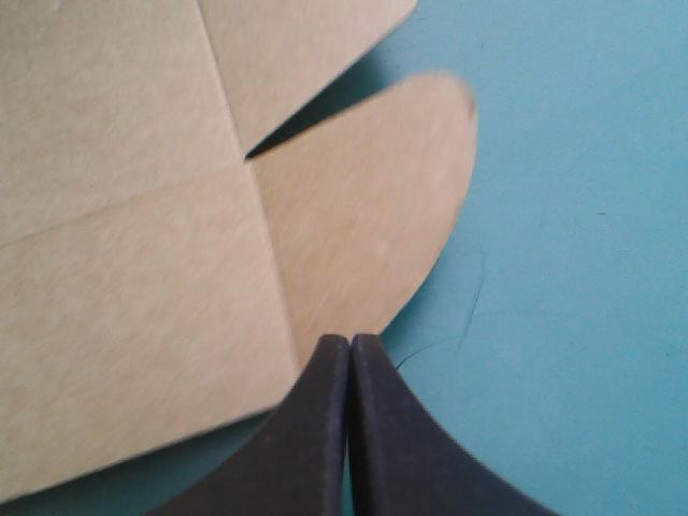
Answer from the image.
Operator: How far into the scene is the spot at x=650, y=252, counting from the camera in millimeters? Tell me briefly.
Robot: Maybe 196 mm.
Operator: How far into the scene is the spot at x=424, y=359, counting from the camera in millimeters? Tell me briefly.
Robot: Maybe 199 mm.
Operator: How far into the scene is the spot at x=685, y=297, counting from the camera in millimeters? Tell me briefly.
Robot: Maybe 192 mm.
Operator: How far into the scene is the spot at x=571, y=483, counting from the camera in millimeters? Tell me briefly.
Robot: Maybe 184 mm.
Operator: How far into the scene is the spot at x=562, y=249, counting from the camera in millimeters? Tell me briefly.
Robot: Maybe 202 mm.
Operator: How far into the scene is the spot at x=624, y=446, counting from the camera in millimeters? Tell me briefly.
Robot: Maybe 188 mm.
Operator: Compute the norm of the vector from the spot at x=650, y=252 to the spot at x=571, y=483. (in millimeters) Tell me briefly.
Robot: Roughly 87 mm.
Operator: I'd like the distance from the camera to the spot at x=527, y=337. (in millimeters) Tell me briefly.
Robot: I'd say 201 mm.
